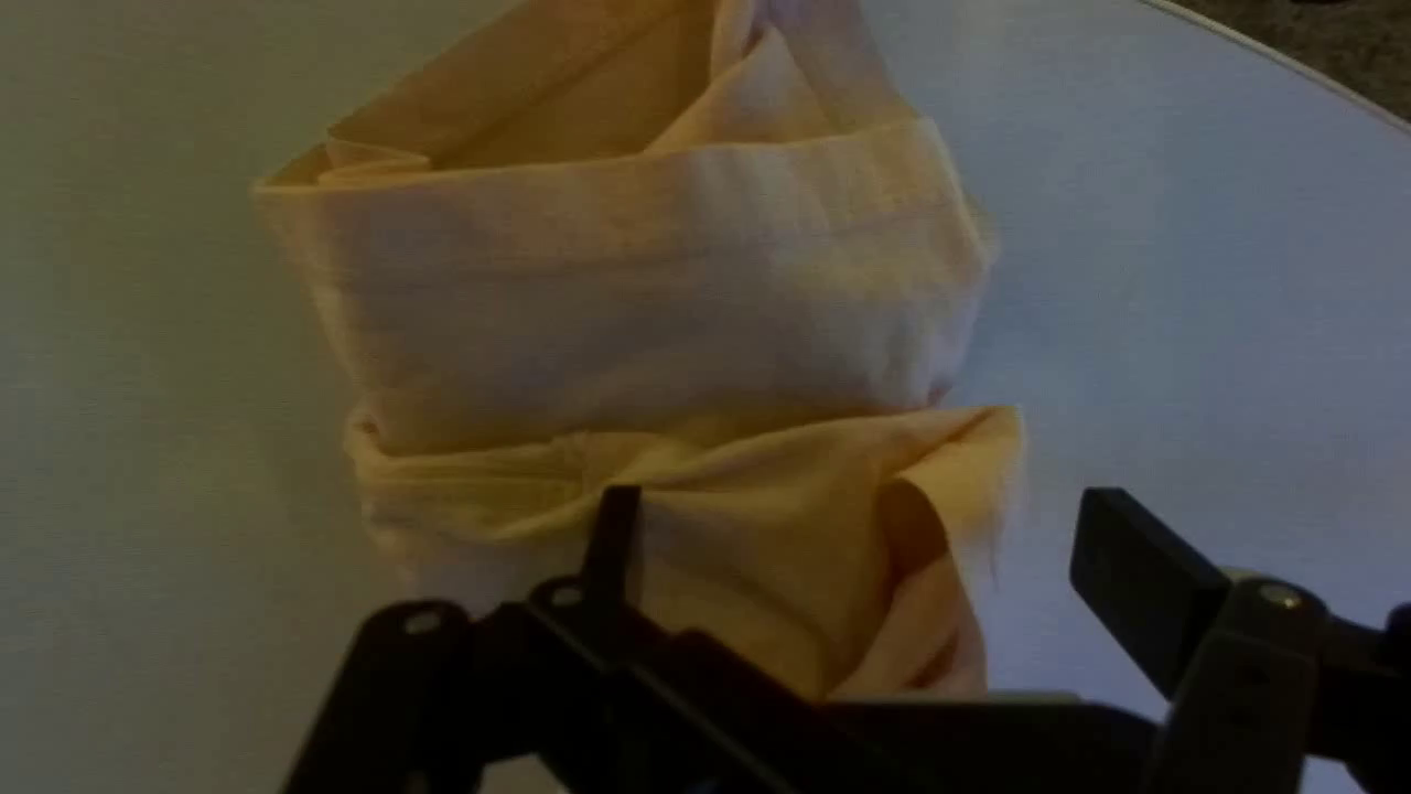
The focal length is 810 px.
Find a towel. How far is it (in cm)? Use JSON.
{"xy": [634, 238], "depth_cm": 17.0}
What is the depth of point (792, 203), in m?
0.17
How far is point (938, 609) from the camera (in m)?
0.18
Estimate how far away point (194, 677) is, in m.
0.23
